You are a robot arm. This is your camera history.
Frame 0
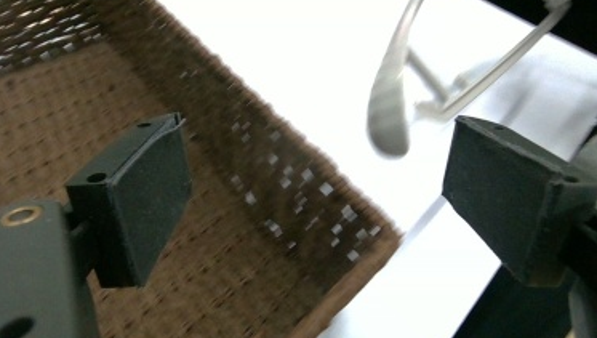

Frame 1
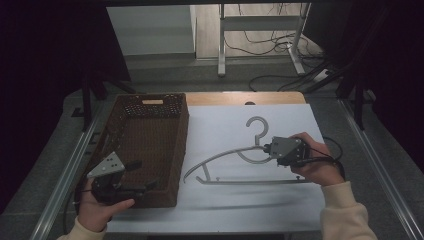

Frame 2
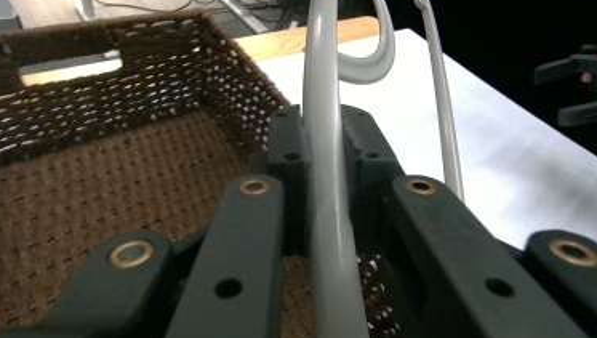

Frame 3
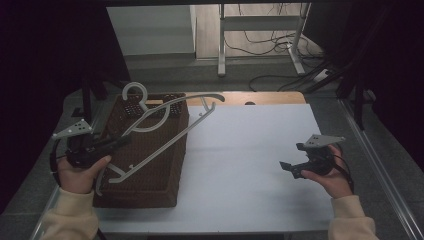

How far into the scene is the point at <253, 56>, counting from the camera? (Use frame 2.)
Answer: ~569 millimeters
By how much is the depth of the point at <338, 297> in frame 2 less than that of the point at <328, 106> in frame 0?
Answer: 287 millimeters
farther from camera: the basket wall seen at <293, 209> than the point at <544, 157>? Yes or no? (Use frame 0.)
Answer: yes
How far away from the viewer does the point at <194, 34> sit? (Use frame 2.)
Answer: ~360 millimeters
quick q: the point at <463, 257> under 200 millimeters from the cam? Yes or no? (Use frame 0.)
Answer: no
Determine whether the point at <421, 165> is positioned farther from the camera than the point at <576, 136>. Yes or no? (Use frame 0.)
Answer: no
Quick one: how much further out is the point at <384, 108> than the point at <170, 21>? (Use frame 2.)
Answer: ~193 millimeters
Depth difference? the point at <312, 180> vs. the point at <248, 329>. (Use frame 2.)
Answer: ~46 millimeters
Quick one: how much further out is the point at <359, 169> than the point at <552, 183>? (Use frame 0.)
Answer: ~253 millimeters
